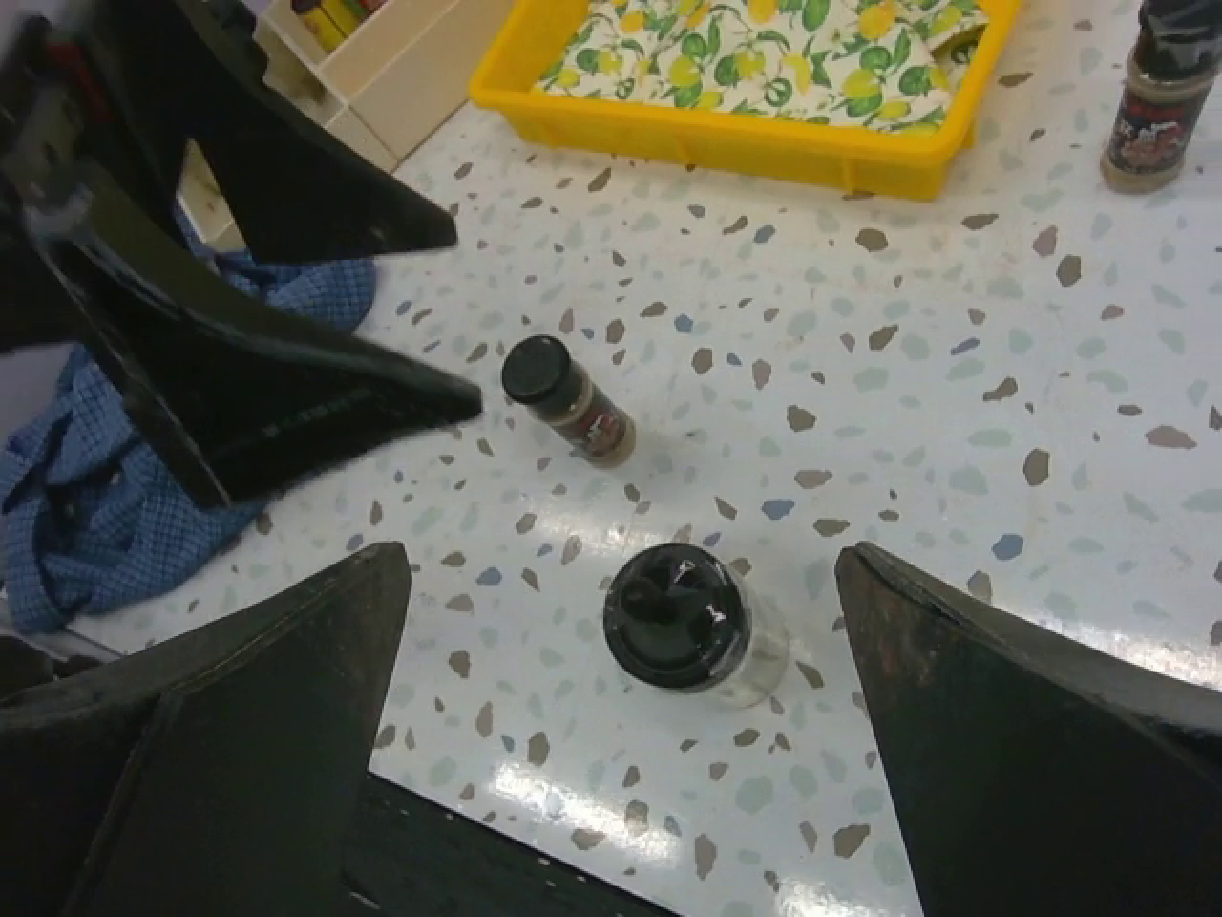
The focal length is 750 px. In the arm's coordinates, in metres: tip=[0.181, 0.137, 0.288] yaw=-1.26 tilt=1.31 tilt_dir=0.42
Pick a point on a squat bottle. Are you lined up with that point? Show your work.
Squat bottle: pixel (678, 616)
Spot straight below the gripper: (830, 708)
Gap right in the picture: about -0.043 m
Gap up in the picture: about 0.029 m
Picture right, in the arm's axes = (cos(yaw), sin(yaw)) = (cos(-1.26), sin(-1.26)) = (0.306, -0.952)
Picture up, in the arm's axes = (-sin(yaw), cos(yaw)) = (0.952, 0.306)
Move = gap right * picture right + gap up * picture up = -0.043 * (0.306, -0.952) + 0.029 * (0.952, 0.306) = (0.014, 0.050) m
Target = tip + move = (0.181, 0.137) + (0.014, 0.050) = (0.195, 0.187) m
Length of the move = sqrt(0.014^2 + 0.050^2) = 0.052 m
Lined up (within 0.02 m)? 0.052 >= 0.02, so no
